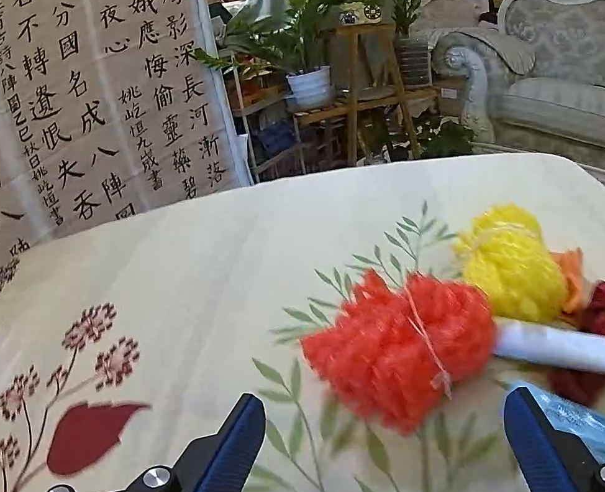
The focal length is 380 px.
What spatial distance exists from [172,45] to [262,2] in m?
0.492

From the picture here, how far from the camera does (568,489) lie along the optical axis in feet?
0.167

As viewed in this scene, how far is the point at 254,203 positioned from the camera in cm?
37.1

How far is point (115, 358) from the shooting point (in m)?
0.230

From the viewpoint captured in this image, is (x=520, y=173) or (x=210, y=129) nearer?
(x=520, y=173)

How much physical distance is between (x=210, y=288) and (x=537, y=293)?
0.691 feet

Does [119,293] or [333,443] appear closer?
[333,443]

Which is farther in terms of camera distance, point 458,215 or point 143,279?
point 143,279

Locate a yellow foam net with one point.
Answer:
(509, 269)

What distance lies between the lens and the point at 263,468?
145 mm

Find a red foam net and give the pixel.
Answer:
(404, 349)

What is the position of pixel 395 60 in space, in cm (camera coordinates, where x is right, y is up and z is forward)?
(29.4, 67.2, 122.0)

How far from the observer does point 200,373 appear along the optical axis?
0.202 meters

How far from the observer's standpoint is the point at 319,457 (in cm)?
14.4

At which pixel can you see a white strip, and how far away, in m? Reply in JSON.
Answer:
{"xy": [590, 352], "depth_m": 0.112}

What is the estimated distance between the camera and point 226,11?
3.799ft

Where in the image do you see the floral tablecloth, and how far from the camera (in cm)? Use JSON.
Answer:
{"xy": [130, 287], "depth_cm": 29.9}

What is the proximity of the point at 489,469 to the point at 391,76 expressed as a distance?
1.391 m

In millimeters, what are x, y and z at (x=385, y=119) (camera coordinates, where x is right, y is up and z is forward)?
(301, 499, 1406)

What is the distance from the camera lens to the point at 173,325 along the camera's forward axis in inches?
9.59

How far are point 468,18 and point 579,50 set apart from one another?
2.208m
